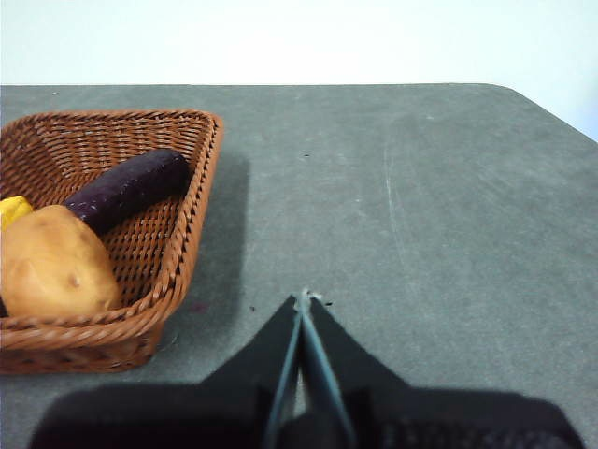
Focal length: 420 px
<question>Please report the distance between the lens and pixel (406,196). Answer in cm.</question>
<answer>About 41.7 cm from the camera.</answer>
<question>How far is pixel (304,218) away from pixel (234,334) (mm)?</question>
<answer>roughly 141 mm</answer>
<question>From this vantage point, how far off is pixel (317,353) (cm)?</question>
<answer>It's about 9.4 cm away.</answer>
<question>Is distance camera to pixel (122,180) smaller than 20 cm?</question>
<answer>No.</answer>
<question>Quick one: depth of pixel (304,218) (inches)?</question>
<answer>Depth: 15.1 in.</answer>
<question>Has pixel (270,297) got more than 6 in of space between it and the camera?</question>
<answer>Yes.</answer>
